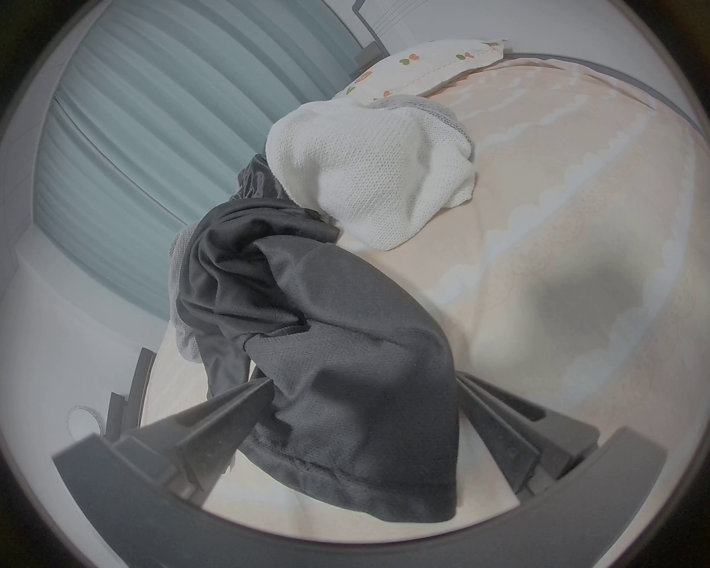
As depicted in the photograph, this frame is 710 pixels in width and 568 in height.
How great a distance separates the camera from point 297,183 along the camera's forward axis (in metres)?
0.13

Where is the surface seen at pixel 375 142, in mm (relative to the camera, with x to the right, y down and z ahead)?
(14, -93, 107)

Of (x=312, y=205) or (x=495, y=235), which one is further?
(x=312, y=205)

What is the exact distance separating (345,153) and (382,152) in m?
0.02

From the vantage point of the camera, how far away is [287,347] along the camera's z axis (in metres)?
0.10

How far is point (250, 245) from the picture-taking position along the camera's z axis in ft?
0.46

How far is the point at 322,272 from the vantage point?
114 mm

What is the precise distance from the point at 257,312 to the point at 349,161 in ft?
0.39

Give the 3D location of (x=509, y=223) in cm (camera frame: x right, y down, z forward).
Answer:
(8.8, -3.5, 8.8)

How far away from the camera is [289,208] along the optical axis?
0.498ft

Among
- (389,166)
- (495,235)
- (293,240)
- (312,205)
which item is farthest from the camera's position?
(312,205)

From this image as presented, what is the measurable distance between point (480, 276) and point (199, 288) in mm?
194

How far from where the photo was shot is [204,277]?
0.426 ft

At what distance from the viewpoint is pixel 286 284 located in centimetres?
12.2

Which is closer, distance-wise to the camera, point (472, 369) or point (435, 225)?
point (472, 369)

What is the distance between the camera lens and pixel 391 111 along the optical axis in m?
0.11

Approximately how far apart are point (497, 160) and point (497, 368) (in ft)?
0.49

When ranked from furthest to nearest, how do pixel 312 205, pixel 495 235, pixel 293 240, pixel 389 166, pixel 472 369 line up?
pixel 312 205 → pixel 293 240 → pixel 389 166 → pixel 495 235 → pixel 472 369

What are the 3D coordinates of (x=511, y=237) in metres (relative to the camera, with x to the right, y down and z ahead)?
(0.085, -0.026, 0.084)

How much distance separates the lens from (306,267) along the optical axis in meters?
0.12

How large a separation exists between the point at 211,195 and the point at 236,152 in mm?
361

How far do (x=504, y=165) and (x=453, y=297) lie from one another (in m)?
0.11

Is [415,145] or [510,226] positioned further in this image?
[415,145]
